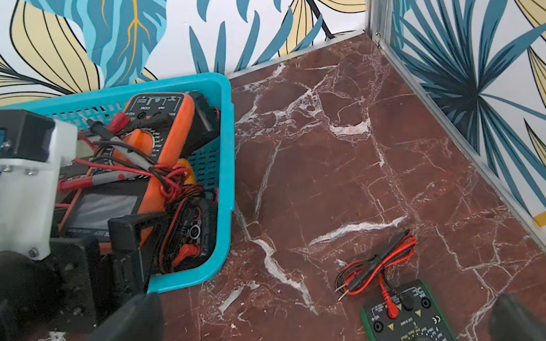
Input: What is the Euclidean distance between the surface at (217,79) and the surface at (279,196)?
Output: My estimate is 17.3 cm.
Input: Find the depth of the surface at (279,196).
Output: The surface at (279,196) sits about 48.8 cm away.
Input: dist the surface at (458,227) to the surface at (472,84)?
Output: The distance is about 20.0 cm.
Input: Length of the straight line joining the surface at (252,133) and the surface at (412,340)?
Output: 33.9 cm or so.
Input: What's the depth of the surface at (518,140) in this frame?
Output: It's roughly 41.4 cm from the lens.
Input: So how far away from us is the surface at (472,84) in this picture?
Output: Depth: 46.1 cm.
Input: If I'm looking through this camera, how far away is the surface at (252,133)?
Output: The camera is 55.0 cm from the surface at (252,133).
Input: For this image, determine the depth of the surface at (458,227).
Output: 41.8 cm from the camera.
